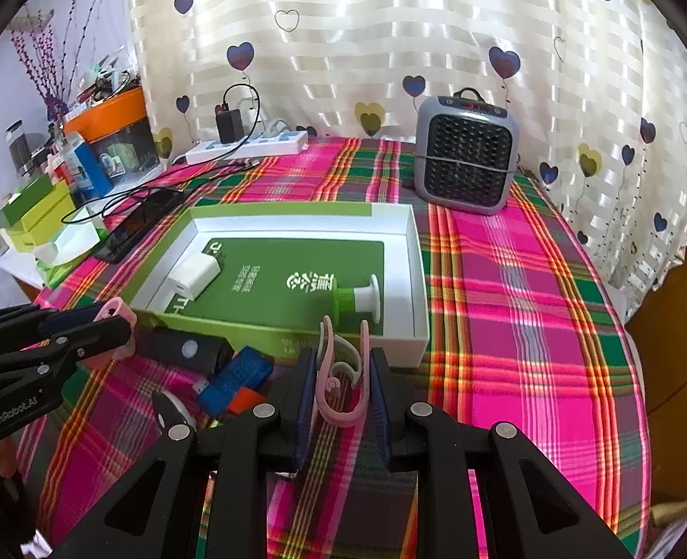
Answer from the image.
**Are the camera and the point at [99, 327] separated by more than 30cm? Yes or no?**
no

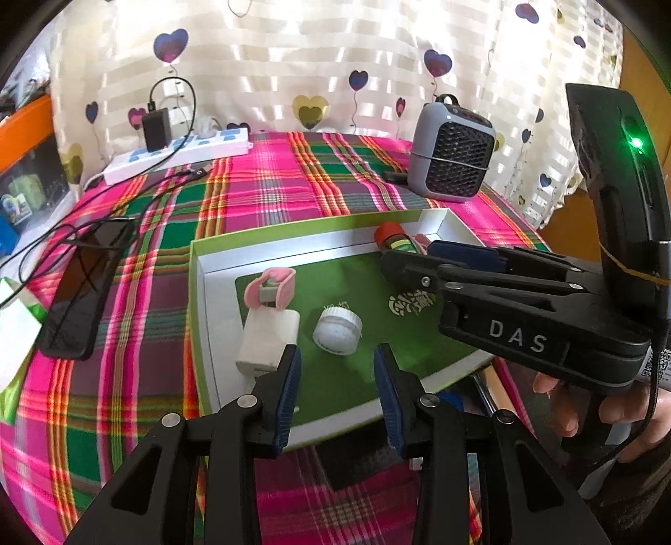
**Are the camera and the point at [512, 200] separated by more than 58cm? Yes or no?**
yes

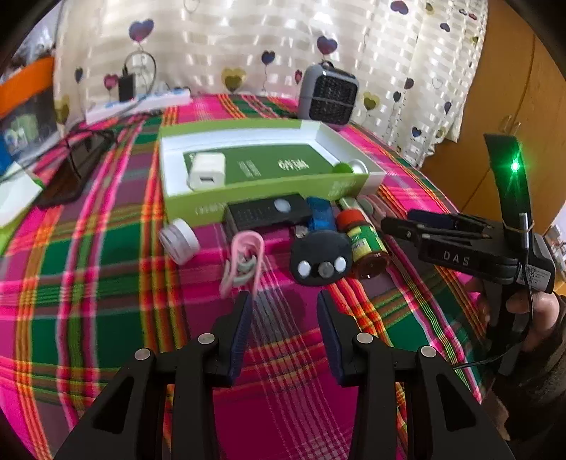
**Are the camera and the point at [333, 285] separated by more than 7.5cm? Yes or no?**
yes

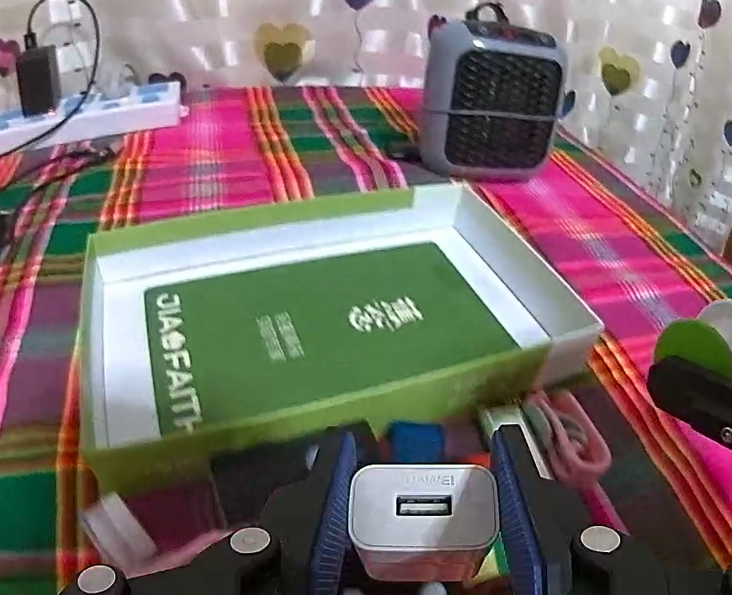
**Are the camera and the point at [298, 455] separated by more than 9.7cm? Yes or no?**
yes

